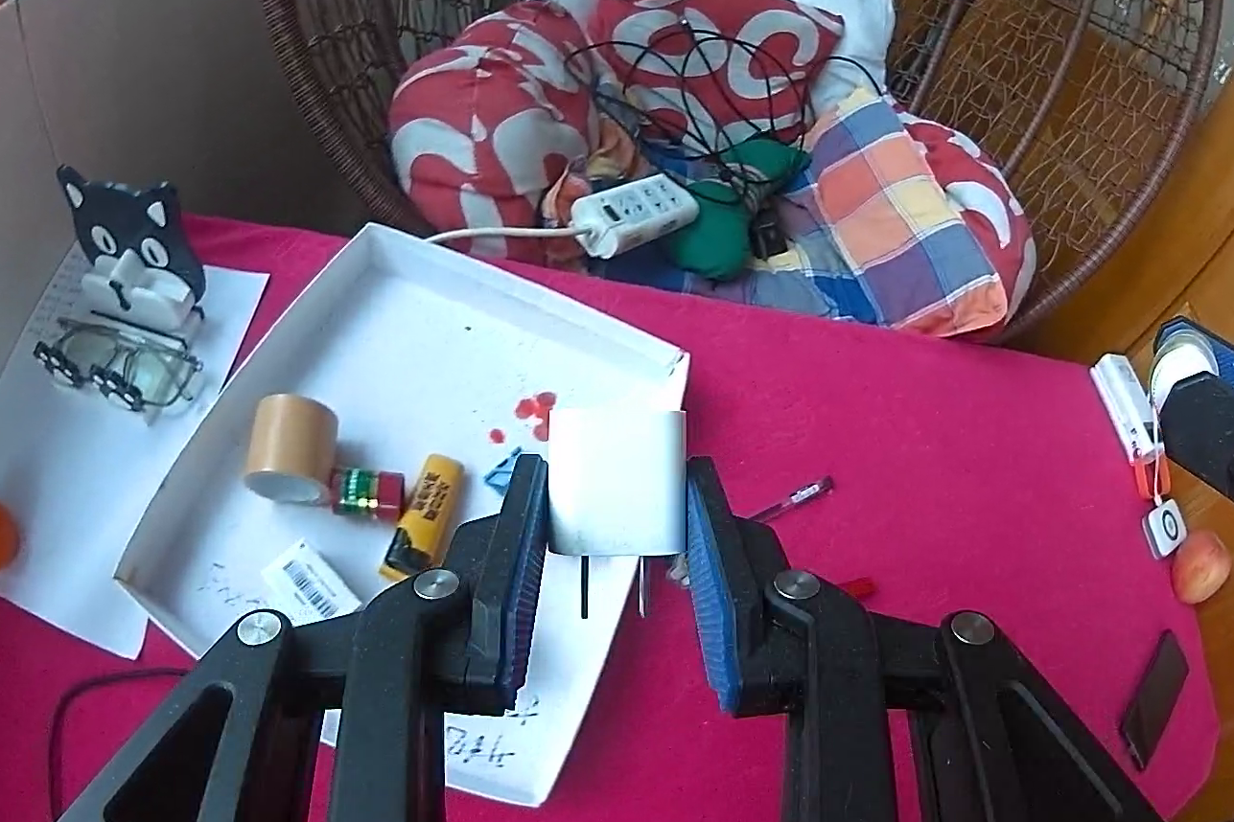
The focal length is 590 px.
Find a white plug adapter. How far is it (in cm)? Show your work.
Pixel: (617, 496)
Edge pixels: (615, 404), (615, 558)
Size in pixels = 558 - 404 = 154 px
Physical size ~ 2.9 cm
Distance = focal length * physical size / size in pixels = 590 * 2.9 / 154 = 11.1 cm
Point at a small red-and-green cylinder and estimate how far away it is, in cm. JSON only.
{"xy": [367, 491], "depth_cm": 29.6}
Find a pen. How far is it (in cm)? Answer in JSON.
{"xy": [797, 499], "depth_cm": 38.7}
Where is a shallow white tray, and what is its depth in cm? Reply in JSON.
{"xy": [389, 274], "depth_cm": 42.3}
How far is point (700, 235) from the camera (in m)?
0.560
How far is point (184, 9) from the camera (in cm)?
40.3
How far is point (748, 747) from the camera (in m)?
0.278
